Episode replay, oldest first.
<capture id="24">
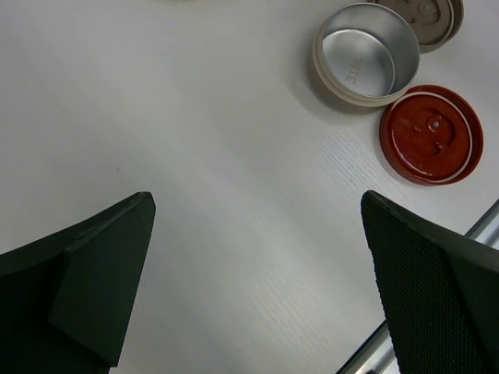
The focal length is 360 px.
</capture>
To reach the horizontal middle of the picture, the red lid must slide left.
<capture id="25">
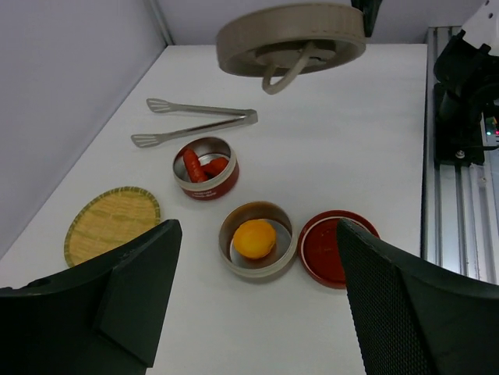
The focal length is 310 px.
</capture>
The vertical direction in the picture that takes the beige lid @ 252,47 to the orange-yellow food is down.
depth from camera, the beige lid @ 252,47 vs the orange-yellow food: closer
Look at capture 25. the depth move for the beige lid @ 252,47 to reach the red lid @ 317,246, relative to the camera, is farther
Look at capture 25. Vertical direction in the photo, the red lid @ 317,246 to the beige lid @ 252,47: up.
